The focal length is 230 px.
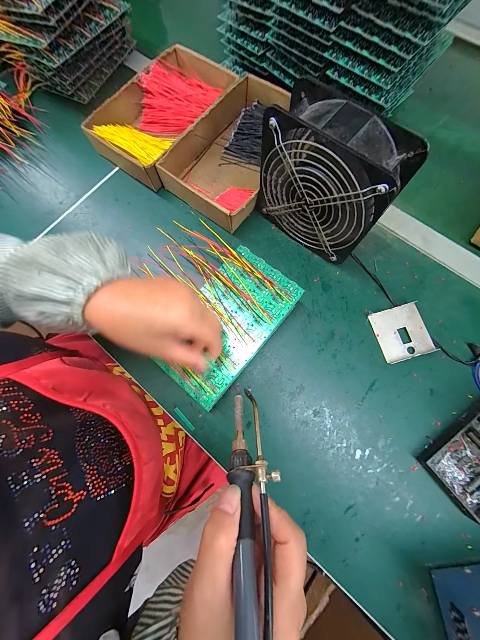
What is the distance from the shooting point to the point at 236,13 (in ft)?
1.302

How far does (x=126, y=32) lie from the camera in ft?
1.414

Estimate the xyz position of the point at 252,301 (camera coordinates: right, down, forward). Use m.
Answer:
(0.016, -0.023, 0.289)

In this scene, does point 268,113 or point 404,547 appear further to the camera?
point 404,547

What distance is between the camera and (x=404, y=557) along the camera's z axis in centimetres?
25.7

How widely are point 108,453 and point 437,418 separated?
0.377m

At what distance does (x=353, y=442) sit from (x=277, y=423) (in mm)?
95

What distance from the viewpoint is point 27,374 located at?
19.6 centimetres

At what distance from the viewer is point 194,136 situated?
1.208ft

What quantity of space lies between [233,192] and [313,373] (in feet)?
0.974

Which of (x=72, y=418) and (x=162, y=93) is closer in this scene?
(x=72, y=418)

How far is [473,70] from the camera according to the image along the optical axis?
449 mm

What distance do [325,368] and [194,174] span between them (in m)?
0.371

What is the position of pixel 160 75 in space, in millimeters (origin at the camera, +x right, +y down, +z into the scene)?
(-135, -414, 394)

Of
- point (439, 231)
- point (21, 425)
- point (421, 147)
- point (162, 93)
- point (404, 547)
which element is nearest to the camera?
point (21, 425)

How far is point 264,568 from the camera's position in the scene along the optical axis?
144 millimetres

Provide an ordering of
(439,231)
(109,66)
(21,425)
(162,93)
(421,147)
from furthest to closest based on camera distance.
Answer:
(109,66) > (162,93) > (439,231) > (421,147) > (21,425)

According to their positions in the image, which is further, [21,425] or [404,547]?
[404,547]

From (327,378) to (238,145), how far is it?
15.77 inches

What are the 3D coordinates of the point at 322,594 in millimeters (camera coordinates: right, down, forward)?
(137, 458, 388)

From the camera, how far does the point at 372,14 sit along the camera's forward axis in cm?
29.2

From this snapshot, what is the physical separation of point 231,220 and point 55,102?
0.445m

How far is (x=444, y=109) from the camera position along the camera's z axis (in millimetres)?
422
